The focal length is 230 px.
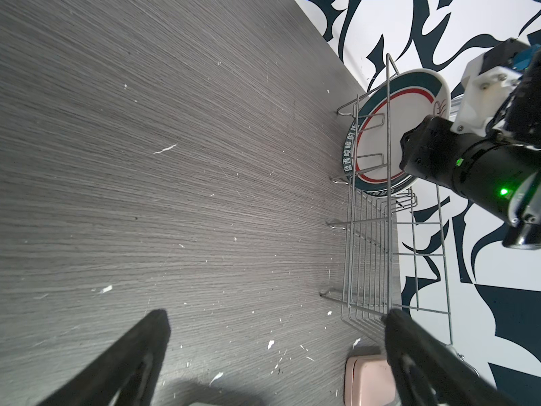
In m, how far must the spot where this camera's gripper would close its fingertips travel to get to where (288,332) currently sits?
0.242

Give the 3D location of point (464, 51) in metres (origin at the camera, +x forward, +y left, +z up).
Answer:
(0.513, -0.456, 0.332)

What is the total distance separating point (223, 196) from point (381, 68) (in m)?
0.564

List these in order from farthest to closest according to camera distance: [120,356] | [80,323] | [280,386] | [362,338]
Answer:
[362,338]
[280,386]
[80,323]
[120,356]

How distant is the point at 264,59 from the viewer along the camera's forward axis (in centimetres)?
32.2

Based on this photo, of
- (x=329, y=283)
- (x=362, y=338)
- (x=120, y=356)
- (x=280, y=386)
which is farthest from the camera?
(x=362, y=338)

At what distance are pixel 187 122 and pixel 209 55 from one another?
87mm

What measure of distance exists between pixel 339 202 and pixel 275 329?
244mm

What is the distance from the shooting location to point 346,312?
1.373ft

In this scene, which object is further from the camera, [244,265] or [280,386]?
[280,386]

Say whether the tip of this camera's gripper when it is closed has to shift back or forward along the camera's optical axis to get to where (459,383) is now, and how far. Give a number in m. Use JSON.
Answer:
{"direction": "back", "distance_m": 0.036}

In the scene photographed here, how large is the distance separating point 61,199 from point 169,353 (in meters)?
0.143

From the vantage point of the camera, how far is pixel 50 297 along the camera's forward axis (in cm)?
15.3

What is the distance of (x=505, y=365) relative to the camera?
525 millimetres

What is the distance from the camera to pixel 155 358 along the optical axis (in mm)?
89

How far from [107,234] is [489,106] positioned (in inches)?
14.94

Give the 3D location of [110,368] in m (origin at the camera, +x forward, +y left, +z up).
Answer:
(0.066, 0.045, -0.043)

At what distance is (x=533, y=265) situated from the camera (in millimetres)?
517

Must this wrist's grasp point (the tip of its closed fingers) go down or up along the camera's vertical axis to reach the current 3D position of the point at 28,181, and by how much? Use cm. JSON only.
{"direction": "up", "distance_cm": 6.0}

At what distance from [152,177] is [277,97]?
0.217 metres

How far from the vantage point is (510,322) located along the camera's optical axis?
52.9cm

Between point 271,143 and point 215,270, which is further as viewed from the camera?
point 271,143

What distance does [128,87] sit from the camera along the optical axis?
19.5cm

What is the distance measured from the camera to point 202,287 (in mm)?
228

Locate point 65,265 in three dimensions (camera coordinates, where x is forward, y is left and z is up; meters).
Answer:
(0.159, 0.140, -0.040)

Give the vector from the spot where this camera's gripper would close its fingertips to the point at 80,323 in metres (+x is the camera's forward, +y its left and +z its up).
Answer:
(0.067, 0.133, -0.031)

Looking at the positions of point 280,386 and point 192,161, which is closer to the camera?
point 192,161
